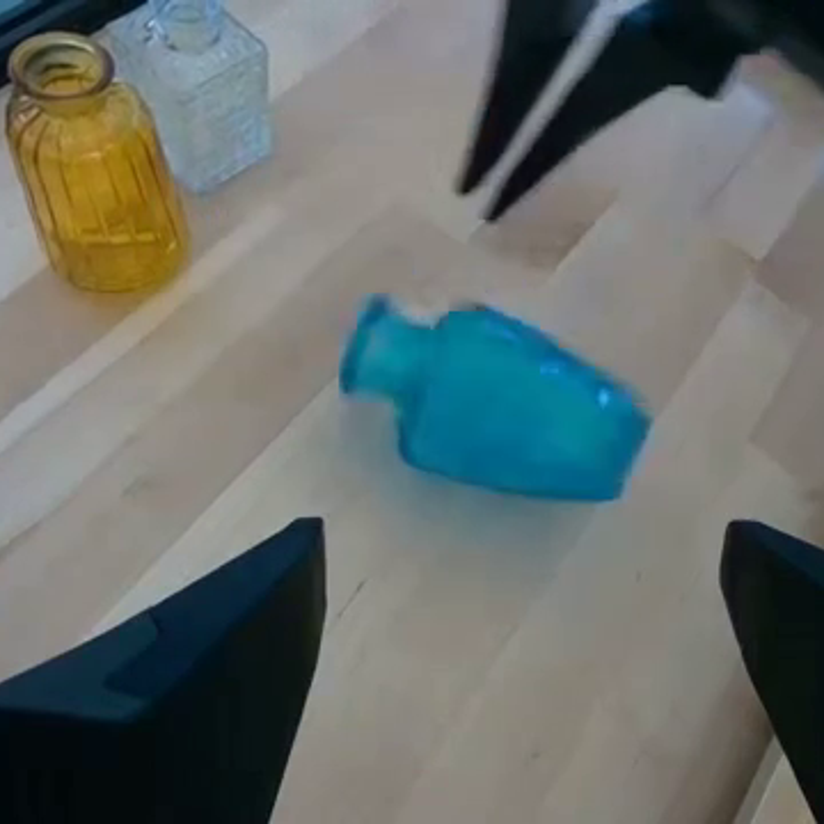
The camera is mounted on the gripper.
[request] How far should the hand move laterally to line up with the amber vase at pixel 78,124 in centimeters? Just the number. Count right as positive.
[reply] -16
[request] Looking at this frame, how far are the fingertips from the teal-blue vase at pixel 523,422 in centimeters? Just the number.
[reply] 18
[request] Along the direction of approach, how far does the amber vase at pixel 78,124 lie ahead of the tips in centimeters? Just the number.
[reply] 21
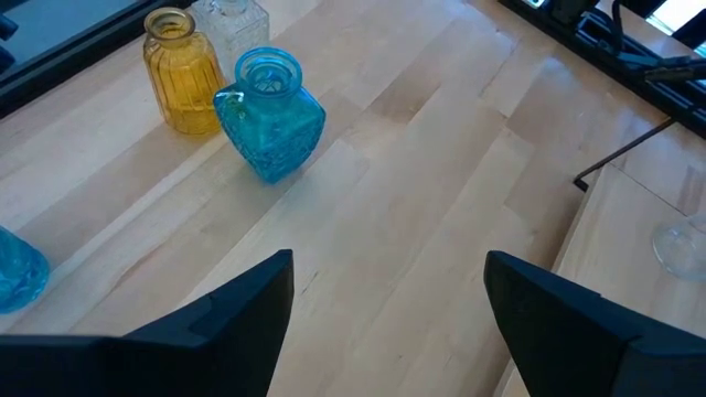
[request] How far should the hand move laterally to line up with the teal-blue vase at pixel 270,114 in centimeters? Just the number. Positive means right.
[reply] -7
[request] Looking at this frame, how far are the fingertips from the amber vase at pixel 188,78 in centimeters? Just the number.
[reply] 27
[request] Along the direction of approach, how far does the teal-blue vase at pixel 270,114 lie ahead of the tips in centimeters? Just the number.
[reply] 18
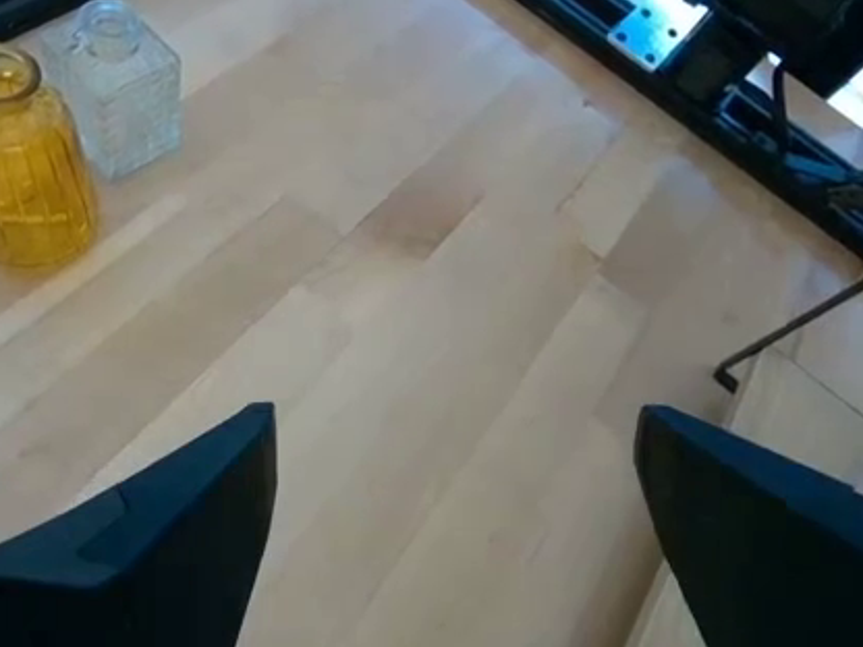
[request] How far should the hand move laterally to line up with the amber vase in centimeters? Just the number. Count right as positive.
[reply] -19
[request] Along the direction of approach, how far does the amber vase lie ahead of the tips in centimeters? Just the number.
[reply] 22
